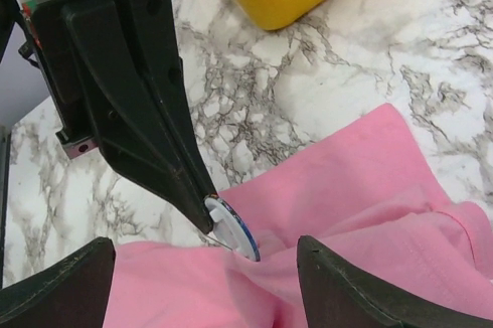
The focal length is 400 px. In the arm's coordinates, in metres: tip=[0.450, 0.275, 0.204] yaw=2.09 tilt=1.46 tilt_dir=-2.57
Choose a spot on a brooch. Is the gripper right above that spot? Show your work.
Brooch: at (234, 228)
Spot straight below the gripper: (259, 288)
Gap right in the image: about -0.003 m
Gap up in the image: about 0.025 m
Image right, in the arm's axes = (cos(yaw), sin(yaw)) = (cos(2.09), sin(2.09)) = (-0.496, 0.868)
Image up, in the arm's axes = (-sin(yaw), cos(yaw)) = (-0.868, -0.496)
Move = gap right * image right + gap up * image up = -0.003 * (-0.496, 0.868) + 0.025 * (-0.868, -0.496) = (-0.020, -0.015) m
New position = tip + move = (0.450, 0.275) + (-0.020, -0.015) = (0.430, 0.260) m
Length of the move = sqrt((-0.020)^2 + (-0.015)^2) = 0.025 m
Lined up (within 0.02 m)? 0.025 >= 0.02, so no
